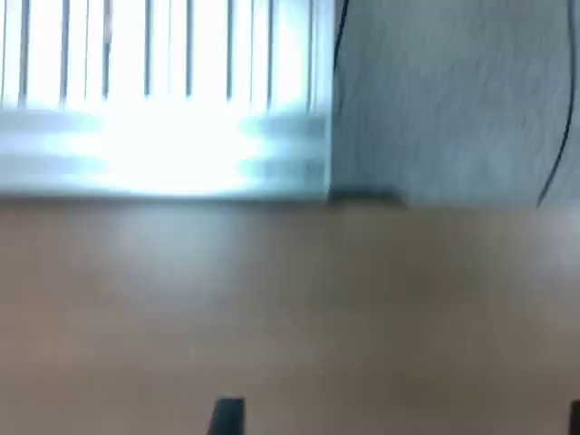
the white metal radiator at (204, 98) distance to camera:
16.0 inches
